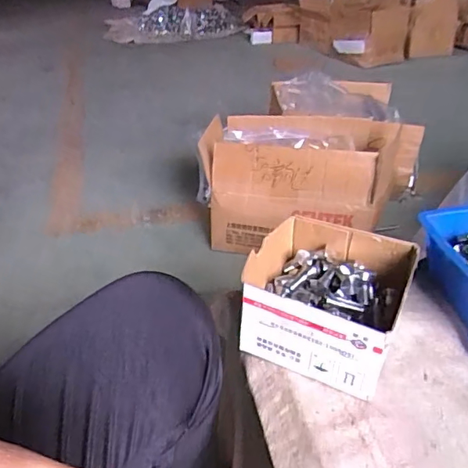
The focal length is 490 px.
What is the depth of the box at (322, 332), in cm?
48.6
